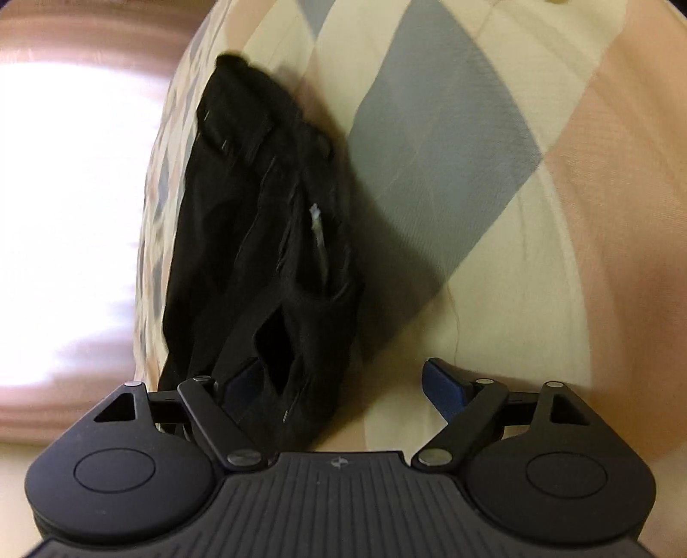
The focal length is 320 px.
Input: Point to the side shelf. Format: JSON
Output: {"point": null}
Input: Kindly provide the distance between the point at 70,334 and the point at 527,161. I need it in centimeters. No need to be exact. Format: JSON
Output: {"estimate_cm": 189}
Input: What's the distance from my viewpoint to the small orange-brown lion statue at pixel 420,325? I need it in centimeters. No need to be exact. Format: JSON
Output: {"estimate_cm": null}
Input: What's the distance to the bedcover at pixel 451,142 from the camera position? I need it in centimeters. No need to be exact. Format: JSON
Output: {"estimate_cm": 12}
